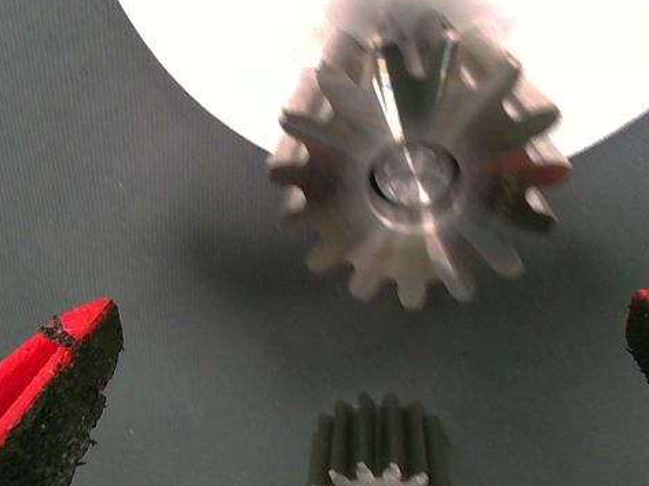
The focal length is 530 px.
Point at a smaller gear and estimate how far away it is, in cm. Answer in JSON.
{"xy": [380, 460], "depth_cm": 15.1}
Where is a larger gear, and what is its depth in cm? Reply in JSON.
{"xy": [417, 187], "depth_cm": 9.6}
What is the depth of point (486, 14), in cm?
10.4
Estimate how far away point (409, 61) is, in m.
0.091
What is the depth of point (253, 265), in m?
0.148
